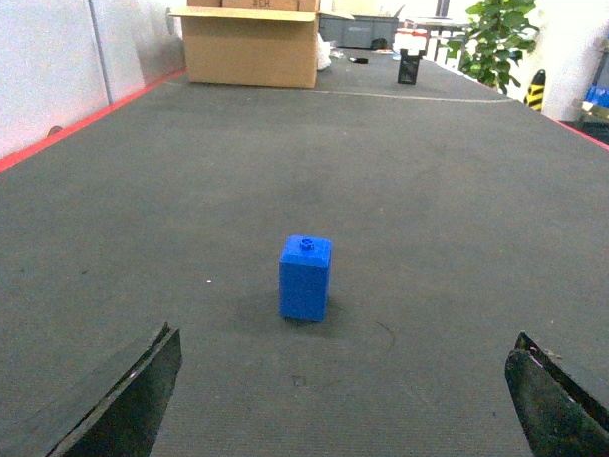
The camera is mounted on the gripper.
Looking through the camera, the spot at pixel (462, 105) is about 51.8 inches away.
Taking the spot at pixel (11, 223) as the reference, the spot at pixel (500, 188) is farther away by 6.6 inches.
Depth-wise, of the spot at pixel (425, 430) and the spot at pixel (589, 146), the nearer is the spot at pixel (425, 430).
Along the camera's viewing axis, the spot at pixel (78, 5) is 39.2 inches out.
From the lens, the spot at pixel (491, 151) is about 35.8 inches away.
